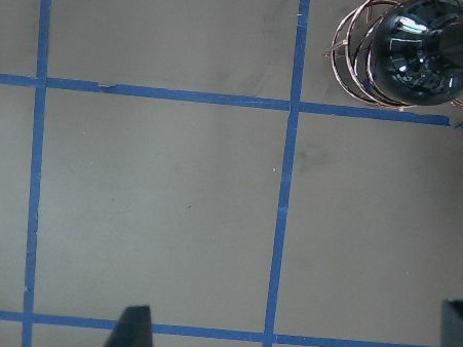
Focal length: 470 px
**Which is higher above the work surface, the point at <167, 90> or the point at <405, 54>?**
The point at <405, 54>.

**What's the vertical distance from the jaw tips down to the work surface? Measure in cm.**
30.9 cm.

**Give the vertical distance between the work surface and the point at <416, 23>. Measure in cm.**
17.0 cm.

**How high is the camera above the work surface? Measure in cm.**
46.1 cm.

